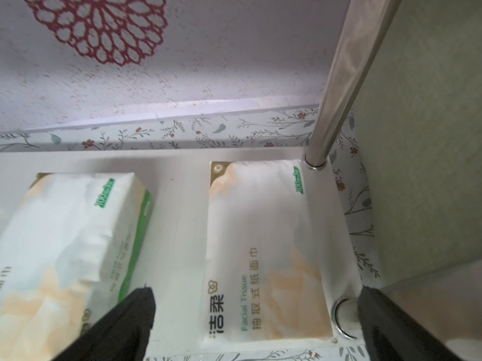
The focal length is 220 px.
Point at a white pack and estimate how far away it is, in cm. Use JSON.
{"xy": [264, 296], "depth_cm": 14.8}
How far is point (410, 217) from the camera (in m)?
0.14
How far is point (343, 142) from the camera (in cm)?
38.4
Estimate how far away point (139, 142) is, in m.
0.38
